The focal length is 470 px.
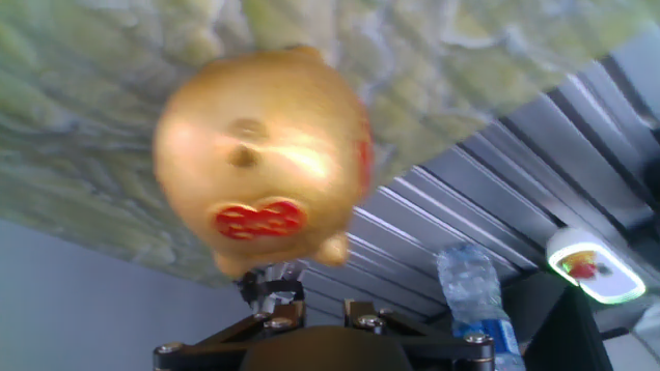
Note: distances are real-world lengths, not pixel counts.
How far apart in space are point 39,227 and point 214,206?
31.0cm

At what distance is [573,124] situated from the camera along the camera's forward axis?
385mm

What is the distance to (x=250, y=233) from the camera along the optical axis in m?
0.267

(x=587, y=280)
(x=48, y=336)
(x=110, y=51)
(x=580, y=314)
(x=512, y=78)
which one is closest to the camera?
(x=110, y=51)

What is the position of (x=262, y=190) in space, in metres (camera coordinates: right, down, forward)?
(-0.036, 0.002, 0.248)

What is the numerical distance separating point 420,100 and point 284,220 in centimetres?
15.6

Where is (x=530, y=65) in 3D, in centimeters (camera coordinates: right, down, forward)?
(14.2, -8.5, 33.1)

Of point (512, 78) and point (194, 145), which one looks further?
point (512, 78)

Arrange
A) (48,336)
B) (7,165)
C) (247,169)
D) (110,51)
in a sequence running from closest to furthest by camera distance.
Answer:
(247,169) → (110,51) → (7,165) → (48,336)

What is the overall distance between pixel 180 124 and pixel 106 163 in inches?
7.16

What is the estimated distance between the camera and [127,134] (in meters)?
0.374

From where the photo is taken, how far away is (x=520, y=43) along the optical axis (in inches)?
12.45

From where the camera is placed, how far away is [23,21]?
29.5cm

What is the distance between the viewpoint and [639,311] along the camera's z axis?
754 millimetres

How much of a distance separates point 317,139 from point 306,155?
1.1 centimetres

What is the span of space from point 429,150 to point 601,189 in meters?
0.188

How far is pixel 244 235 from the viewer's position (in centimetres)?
26.8

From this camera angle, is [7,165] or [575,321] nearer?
[7,165]

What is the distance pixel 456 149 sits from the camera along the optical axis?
0.404 metres

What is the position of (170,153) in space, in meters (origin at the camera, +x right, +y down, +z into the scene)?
(-0.088, -0.017, 0.259)

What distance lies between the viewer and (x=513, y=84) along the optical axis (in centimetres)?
34.5

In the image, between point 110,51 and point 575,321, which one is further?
point 575,321
